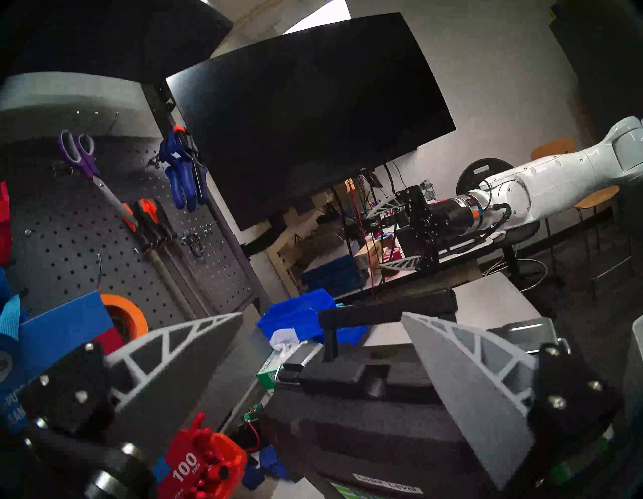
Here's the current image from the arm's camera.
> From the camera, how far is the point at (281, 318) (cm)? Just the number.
60.1
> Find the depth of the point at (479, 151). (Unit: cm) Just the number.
192.0
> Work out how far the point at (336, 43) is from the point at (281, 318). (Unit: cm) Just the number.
66.6
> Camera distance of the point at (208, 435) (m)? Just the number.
0.283
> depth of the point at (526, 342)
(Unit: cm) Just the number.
12.0
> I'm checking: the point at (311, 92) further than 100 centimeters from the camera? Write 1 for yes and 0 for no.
0
